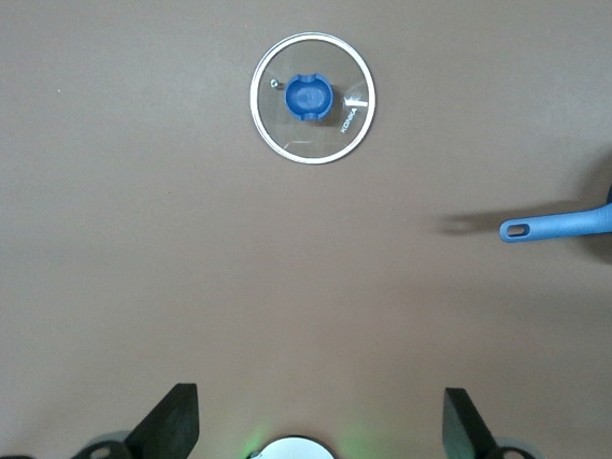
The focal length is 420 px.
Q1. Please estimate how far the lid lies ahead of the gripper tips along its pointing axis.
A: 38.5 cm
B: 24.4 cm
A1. A

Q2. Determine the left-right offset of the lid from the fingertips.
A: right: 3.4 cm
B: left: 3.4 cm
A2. B

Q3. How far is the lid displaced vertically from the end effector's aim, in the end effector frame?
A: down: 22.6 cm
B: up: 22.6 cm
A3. B

